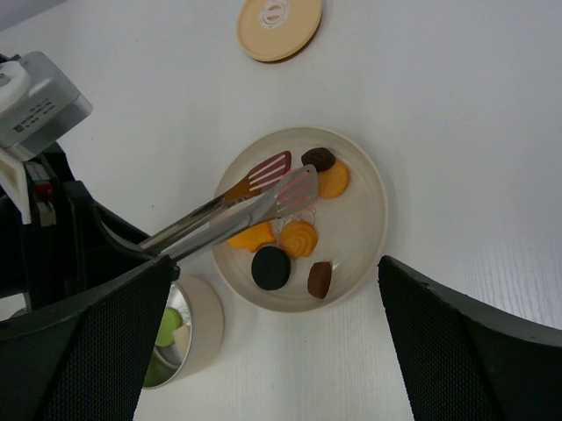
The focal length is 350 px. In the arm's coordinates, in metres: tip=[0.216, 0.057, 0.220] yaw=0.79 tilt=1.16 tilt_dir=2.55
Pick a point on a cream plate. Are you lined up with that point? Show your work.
Cream plate: at (364, 224)
Where the gripper would land, going straight down: (357, 281)
Error right in the picture ≈ 0.007 m
Error up in the picture ≈ 0.057 m
Picture right, in the arm's axes = (cos(yaw), sin(yaw)) = (cos(0.79), sin(0.79)) = (0.704, 0.710)
Picture up, in the arm's axes = (-sin(yaw), cos(yaw)) = (-0.710, 0.704)
Move = error right × picture right + error up × picture up = 0.007 × (0.704, 0.710) + 0.057 × (-0.710, 0.704) = (-0.036, 0.045) m
Target = tip + move = (0.216, 0.057) + (-0.036, 0.045) = (0.180, 0.102) m
Length of the move = √((-0.036)² + 0.045²) = 0.058 m
Lined up (within 0.02 m)? 0.058 ≥ 0.02, so no
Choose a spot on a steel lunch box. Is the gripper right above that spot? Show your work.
Steel lunch box: at (206, 324)
Where the gripper would land, going straight down: (357, 281)
Error right in the picture ≈ -0.154 m
Error up in the picture ≈ -0.042 m
Picture right, in the arm's axes = (cos(yaw), sin(yaw)) = (cos(0.79), sin(0.79)) = (0.704, 0.710)
Picture up, in the arm's axes = (-sin(yaw), cos(yaw)) = (-0.710, 0.704)
Move = error right × picture right + error up × picture up = -0.154 × (0.704, 0.710) + (-0.042) × (-0.710, 0.704) = (-0.079, -0.139) m
Target = tip + move = (0.216, 0.057) + (-0.079, -0.139) = (0.137, -0.082) m
Length of the move = √((-0.079)² + (-0.139)²) = 0.160 m
Lined up (within 0.02 m)? 0.160 ≥ 0.02, so no
